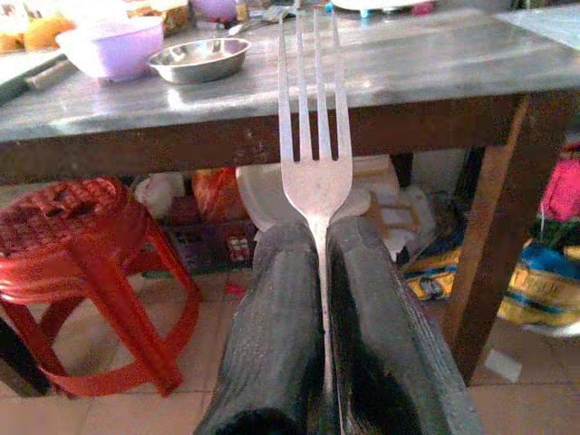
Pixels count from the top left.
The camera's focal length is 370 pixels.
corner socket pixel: no corner socket visible
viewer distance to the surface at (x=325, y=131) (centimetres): 13
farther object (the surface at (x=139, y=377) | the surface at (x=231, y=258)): surface at (x=231, y=258)
